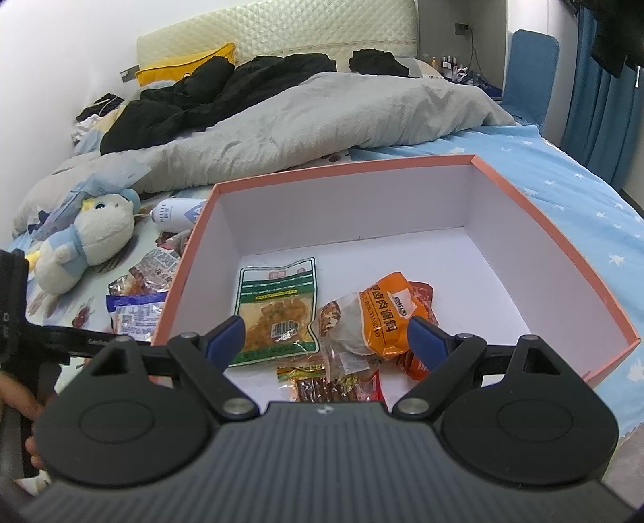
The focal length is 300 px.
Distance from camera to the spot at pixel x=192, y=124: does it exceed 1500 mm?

Nope

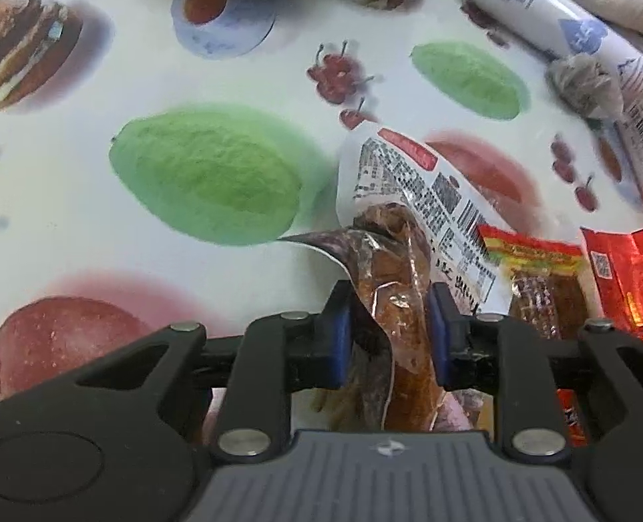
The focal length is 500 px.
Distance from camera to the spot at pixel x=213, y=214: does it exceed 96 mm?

Yep

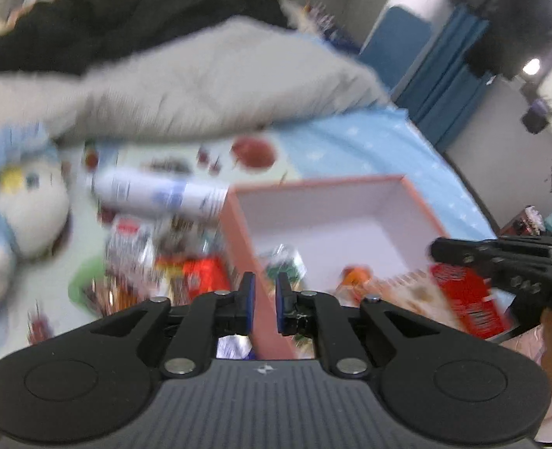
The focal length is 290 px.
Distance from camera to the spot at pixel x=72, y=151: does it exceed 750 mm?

Nope

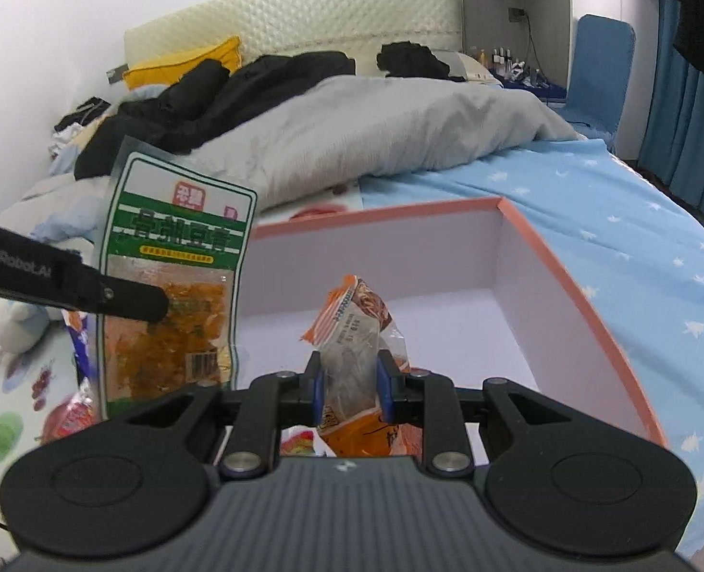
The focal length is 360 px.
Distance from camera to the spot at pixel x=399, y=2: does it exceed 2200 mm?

Nope

